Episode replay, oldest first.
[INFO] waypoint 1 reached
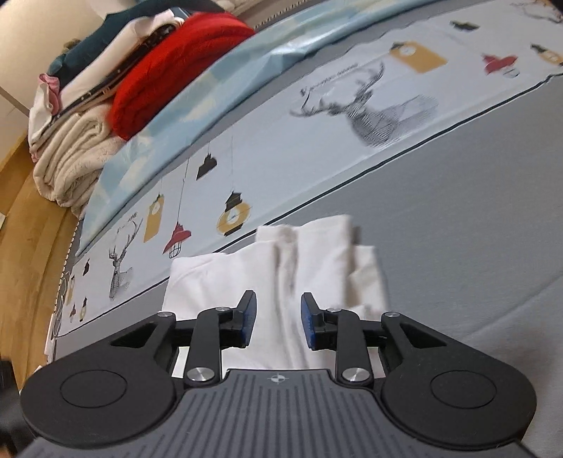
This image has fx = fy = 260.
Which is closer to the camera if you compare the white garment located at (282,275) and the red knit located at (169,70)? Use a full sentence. In the comparison between the white garment located at (282,275) and the red knit located at (169,70), the closer to the camera is the white garment.
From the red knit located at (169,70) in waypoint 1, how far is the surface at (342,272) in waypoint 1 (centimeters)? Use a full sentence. The actual distance between the red knit located at (169,70) in waypoint 1 and the surface at (342,272) in waypoint 1 is close to 78.2 cm.
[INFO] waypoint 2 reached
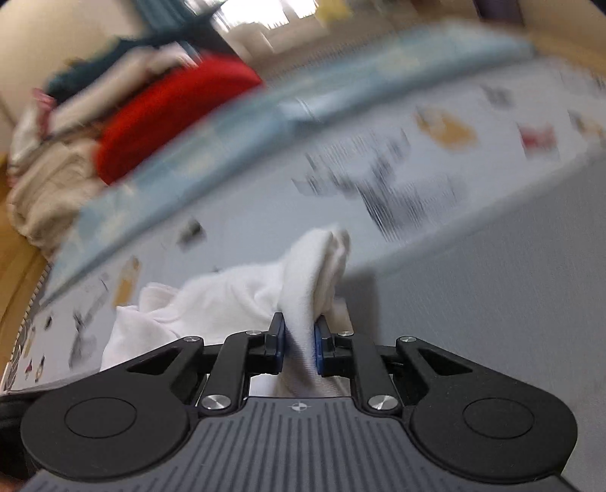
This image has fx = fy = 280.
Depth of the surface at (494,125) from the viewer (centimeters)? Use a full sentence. The distance from the camera to the surface at (494,125) is 32.8 cm.
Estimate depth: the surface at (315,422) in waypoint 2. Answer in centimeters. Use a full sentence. The distance between the lens and the surface at (315,422) in waypoint 2 is 5.2 cm.
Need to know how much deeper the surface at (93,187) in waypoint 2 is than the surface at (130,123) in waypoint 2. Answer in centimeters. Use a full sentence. Relative to the surface at (130,123) in waypoint 2, the surface at (93,187) in waypoint 2 is further back by 12.8 cm.
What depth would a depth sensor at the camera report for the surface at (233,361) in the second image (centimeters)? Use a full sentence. The image puts the surface at (233,361) in the second image at a depth of 7.6 cm.
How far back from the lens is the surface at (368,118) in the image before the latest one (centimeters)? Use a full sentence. The estimated depth of the surface at (368,118) in the image before the latest one from the camera is 32.4 cm.
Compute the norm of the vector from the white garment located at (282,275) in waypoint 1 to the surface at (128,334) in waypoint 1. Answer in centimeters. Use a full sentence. The white garment located at (282,275) in waypoint 1 and the surface at (128,334) in waypoint 1 are 16.0 cm apart.
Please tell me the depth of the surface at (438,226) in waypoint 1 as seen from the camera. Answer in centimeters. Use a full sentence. Looking through the camera, the surface at (438,226) in waypoint 1 is about 21.0 cm away.
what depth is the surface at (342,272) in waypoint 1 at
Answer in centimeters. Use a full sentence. The surface at (342,272) in waypoint 1 lies at roughly 22.3 cm from the camera.
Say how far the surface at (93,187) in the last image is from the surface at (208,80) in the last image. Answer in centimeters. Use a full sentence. In the real scene, the surface at (93,187) in the last image and the surface at (208,80) in the last image are separated by 54.6 cm, point to point.
